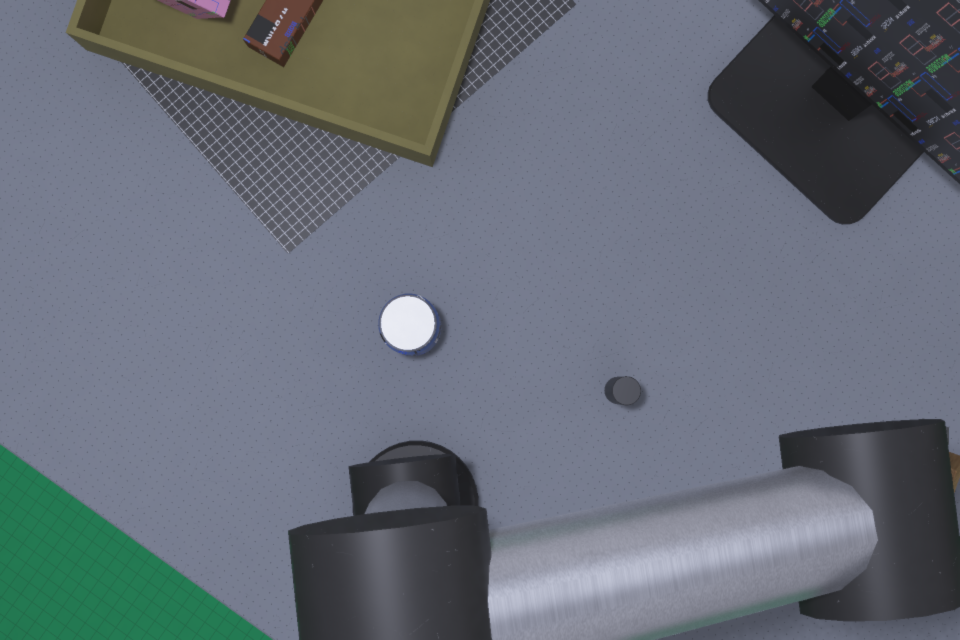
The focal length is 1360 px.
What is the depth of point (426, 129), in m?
1.477
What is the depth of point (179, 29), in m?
1.483
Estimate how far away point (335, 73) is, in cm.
148.0
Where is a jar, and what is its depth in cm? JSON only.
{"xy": [409, 324], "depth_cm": 137.0}
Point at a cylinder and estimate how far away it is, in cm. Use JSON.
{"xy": [622, 390], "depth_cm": 137.9}
